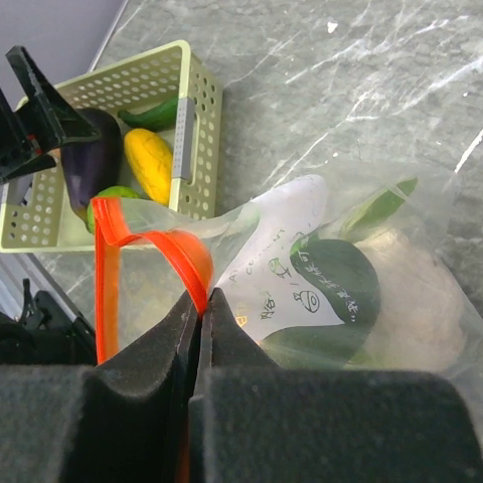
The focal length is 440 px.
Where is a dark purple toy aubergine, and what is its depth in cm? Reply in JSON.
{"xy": [90, 158], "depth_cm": 51.6}
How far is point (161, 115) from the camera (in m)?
0.505
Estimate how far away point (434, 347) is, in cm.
29.9
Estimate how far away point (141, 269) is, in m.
0.180
